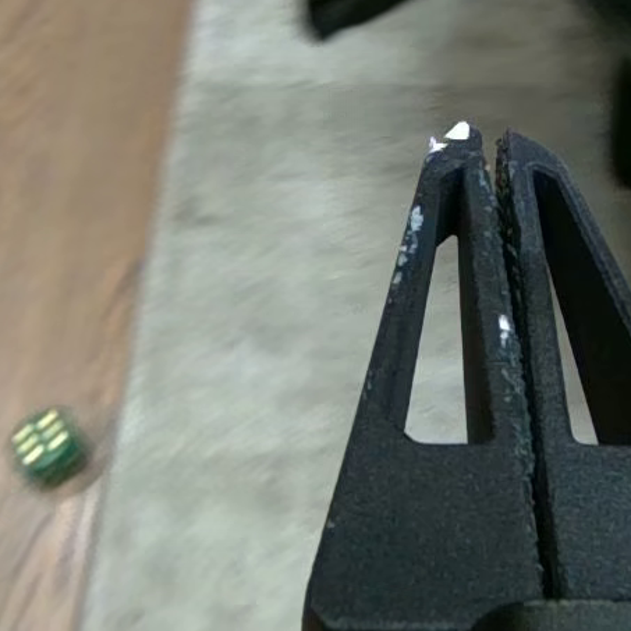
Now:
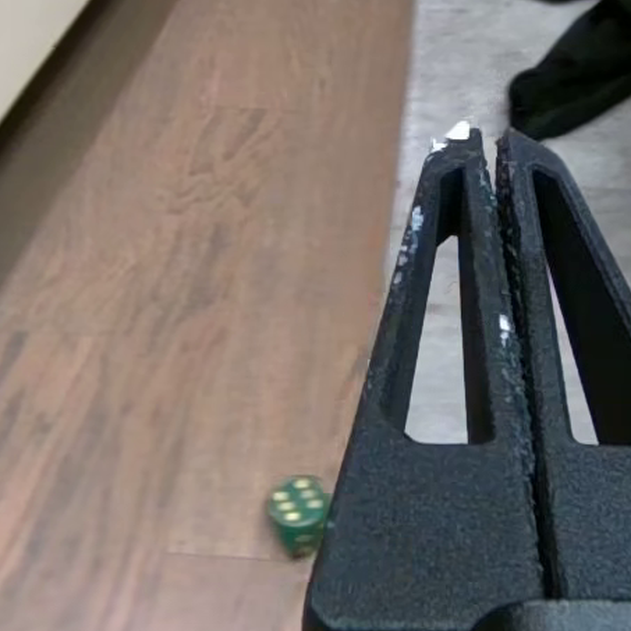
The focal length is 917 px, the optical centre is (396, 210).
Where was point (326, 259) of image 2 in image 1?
[101, 165]
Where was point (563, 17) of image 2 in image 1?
out of view
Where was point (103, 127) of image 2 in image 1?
out of view
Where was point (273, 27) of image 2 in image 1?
out of view
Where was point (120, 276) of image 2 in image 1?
out of view
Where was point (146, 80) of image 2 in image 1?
out of view
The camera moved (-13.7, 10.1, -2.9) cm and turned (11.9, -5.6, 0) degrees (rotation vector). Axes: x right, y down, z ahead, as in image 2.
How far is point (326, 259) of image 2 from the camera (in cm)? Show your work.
Same point in image 1: (101, 165)
Lens distortion: small
Corrected for the turn = (101, 165) rotated by (-11.9, 5.6, 0) degrees = (195, 356)
Disparity in x = 195 - 326 = -131 px
Pixels from centre = 195 - 396 = -201 px
Depth = (focal length * move right - pixels from centre * move ahead) / disparity = (917 * (-13.7) - (-201) * (-2.9)) / (-131) = (-12562.9 - 582.9) / (-131) = -13145.8 / (-131) = 100.3 cm
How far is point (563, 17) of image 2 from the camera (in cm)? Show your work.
Same point in image 1: out of view, so can't triangulate
Depth: about 134.3 cm
